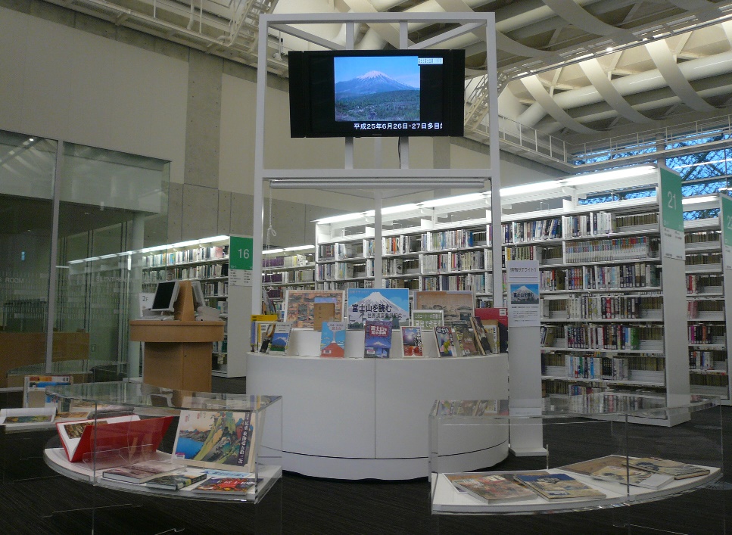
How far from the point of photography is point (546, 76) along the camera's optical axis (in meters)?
15.5

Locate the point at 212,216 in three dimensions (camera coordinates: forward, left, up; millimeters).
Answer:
(11289, 3038, 1003)

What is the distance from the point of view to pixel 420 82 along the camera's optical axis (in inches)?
187

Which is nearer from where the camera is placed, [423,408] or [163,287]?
[423,408]

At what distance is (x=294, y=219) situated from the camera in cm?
1264

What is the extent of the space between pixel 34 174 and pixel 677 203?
26.3 feet

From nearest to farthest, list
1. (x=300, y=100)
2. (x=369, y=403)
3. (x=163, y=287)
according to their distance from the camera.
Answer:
(x=369, y=403) → (x=300, y=100) → (x=163, y=287)

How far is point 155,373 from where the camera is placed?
5.50m

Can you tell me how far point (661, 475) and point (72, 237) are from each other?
295 inches

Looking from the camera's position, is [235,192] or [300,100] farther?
[235,192]

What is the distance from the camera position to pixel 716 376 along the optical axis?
7.54 meters

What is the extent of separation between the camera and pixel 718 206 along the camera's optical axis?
773cm

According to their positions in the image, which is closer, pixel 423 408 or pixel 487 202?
pixel 423 408

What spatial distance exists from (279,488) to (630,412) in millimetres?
1448

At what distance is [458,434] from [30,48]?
9.58m

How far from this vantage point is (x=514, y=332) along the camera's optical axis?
4895mm

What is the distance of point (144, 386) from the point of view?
111 inches

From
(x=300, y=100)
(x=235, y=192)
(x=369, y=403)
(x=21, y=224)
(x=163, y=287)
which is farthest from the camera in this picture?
(x=235, y=192)

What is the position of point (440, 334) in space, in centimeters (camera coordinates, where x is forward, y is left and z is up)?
(413, -54, -49)

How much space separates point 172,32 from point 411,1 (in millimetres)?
4698

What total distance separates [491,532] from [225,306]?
8.66m

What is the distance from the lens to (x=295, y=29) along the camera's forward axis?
523cm

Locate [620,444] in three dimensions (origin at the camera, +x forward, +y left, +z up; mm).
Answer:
(2232, -994, -693)
